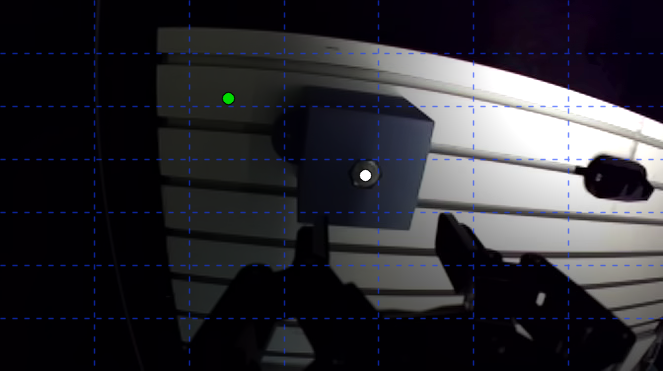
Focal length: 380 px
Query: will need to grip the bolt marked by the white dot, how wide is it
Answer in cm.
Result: roughly 1.8 cm
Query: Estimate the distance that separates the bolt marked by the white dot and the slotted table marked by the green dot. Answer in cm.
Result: roughly 12.1 cm
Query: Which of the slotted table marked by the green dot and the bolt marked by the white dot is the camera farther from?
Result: the slotted table
